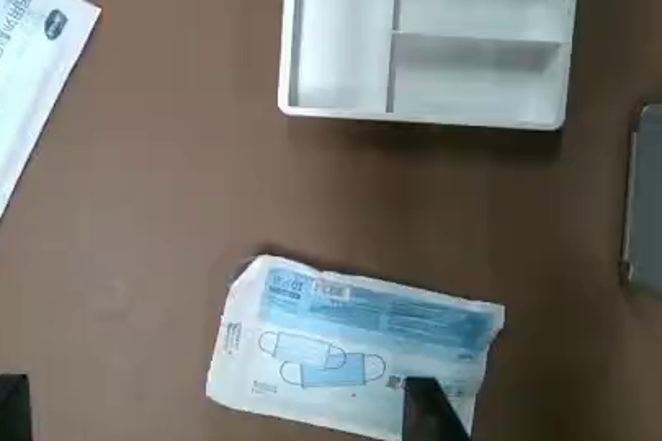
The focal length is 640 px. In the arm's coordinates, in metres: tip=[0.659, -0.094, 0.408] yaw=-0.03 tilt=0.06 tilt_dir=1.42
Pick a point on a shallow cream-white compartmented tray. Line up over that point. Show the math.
Shallow cream-white compartmented tray: at (402, 31)
Spot straight below the gripper: (250, 205)
Gap right in the picture ≈ 0.132 m
Gap up in the picture ≈ 0.149 m
Picture right, in the arm's axes = (cos(yaw), sin(yaw)) = (cos(-0.03), sin(-0.03)) = (1.000, -0.030)
Picture up, in the arm's axes = (-sin(yaw), cos(yaw)) = (0.030, 1.000)
Move = gap right × picture right + gap up × picture up = 0.132 × (1.000, -0.030) + 0.149 × (0.030, 1.000) = (0.136, 0.145) m
Goal = tip + move = (0.659, -0.094) + (0.136, 0.145) = (0.795, 0.051) m
Distance to move = √(0.136² + 0.145²) = 0.199 m
Lined up before moving (within 0.02 m)? 0.199 ≥ 0.02, so no
